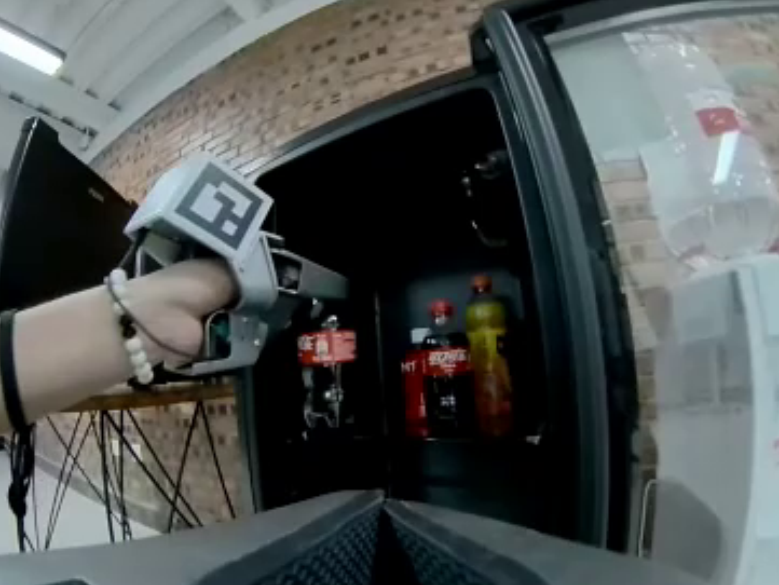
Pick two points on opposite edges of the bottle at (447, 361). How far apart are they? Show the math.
True span ≈ 17.8 cm
Edges: (445, 300), (450, 434)
Span in pixels = √((450 − 445)² + (434 − 300)²) = 134 px
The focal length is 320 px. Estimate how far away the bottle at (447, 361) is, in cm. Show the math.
Distance = focal length × true span / span in pixels = 320 × 17.8 / 134 = 42.5 cm
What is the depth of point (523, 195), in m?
0.266
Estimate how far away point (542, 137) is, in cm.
19.7
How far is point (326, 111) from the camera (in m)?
1.204
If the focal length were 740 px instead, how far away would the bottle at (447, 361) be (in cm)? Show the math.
Distance = focal length × true span / span in pixels = 740 × 17.8 / 134 = 98.3 cm
